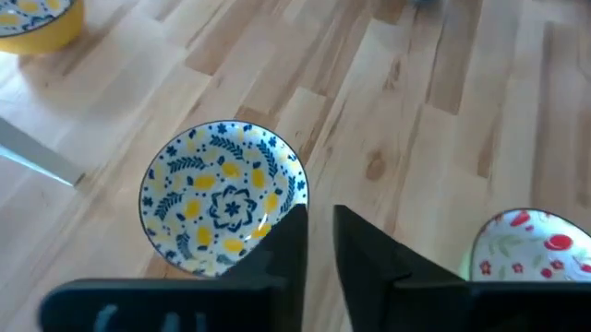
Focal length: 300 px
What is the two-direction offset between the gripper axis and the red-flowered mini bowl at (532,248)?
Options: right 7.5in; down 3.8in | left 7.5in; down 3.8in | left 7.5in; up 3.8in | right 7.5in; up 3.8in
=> right 7.5in; down 3.8in
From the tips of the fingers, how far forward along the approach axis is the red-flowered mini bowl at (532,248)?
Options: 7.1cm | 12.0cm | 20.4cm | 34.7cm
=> 12.0cm
